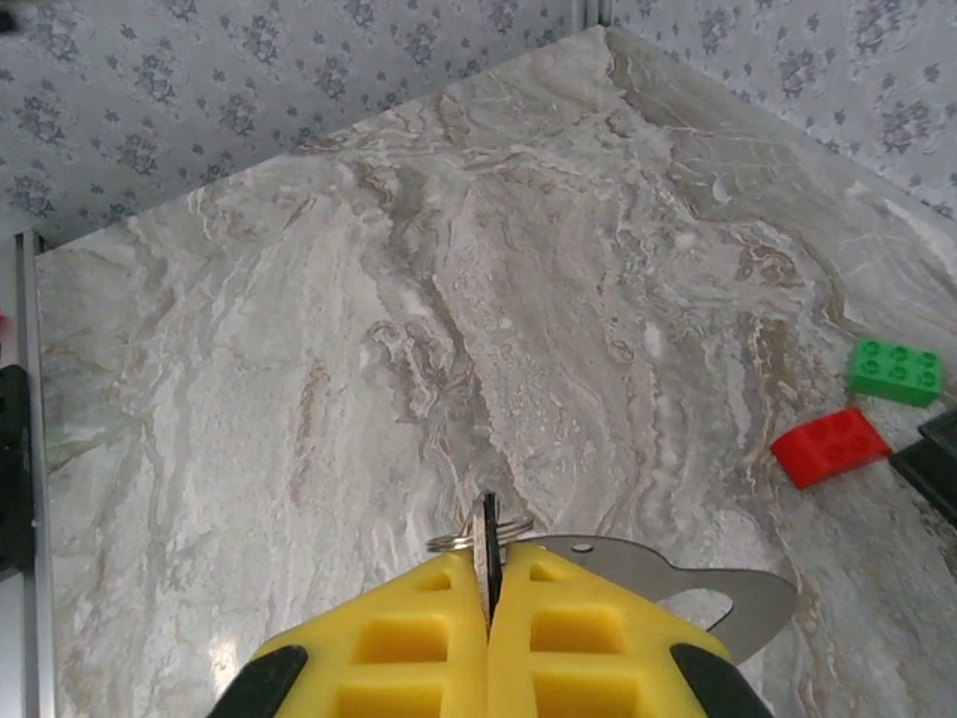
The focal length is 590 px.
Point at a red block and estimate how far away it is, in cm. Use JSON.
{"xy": [832, 445], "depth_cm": 35.1}
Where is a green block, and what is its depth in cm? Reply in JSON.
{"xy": [894, 373], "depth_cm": 37.1}
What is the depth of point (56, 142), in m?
0.59
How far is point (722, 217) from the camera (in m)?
0.51
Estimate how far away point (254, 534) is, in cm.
38.9
